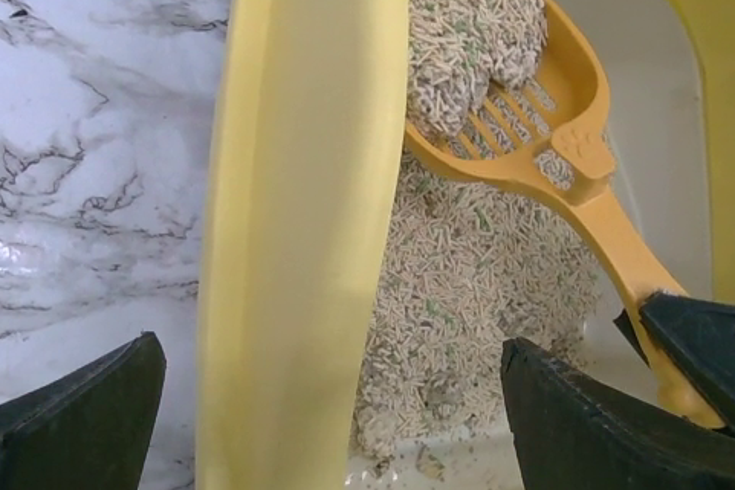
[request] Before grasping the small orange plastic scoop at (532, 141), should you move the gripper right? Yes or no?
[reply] yes
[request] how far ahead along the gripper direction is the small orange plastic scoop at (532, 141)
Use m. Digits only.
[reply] 0.130
